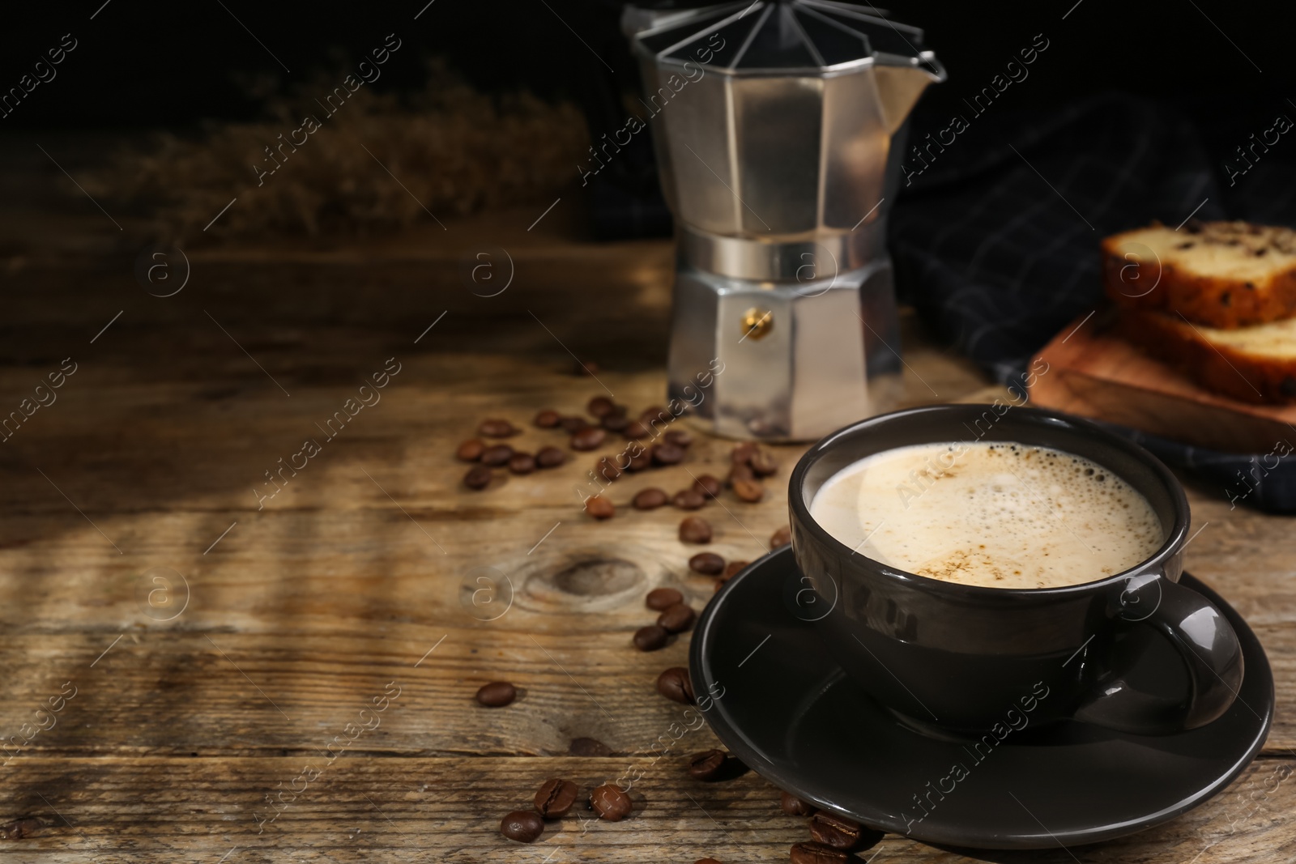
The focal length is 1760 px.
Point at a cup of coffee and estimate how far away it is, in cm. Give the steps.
Position in the image: (1004, 572)
Edge pixels: (790, 495), (1242, 658)
Size in pixels = √((1242 - 790)² + (658 - 495)²) = 480 px
True size ≈ 12.0 cm
Depth = focal length × true size / size in pixels = 1760 × 12.0 / 480 = 44.0 cm
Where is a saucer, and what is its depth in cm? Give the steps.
Position in the image: (913, 764)
Edge pixels: (695, 687), (1224, 785)
Size in pixels = √((1224 - 695)² + (785 - 687)²) = 538 px
True size ≈ 13.2 cm
Depth = focal length × true size / size in pixels = 1760 × 13.2 / 538 = 43.2 cm
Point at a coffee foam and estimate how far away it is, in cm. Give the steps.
Position in the image: (989, 514)
Edge pixels: (813, 501), (1160, 530)
Size in pixels = √((1160 - 813)² + (530 - 501)²) = 348 px
True size ≈ 9.1 cm
Depth = focal length × true size / size in pixels = 1760 × 9.1 / 348 = 46.0 cm
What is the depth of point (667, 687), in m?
0.49
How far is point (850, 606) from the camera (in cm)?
43.4
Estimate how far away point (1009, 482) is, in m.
0.47
